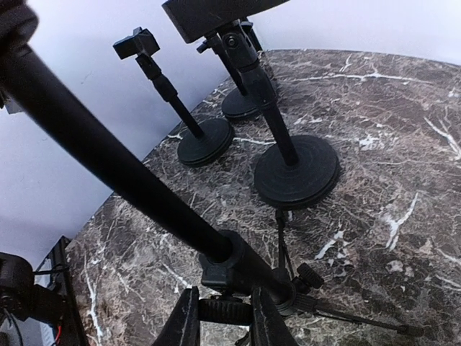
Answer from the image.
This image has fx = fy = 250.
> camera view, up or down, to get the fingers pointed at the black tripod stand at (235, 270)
Up
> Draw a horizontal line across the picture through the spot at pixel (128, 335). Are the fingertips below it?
No
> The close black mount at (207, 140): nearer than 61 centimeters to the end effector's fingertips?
Yes
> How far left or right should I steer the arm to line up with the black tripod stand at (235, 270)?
0.4 centimeters right
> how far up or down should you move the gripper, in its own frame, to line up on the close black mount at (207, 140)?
3.9 centimeters down
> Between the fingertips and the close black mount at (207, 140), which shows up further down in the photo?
The fingertips
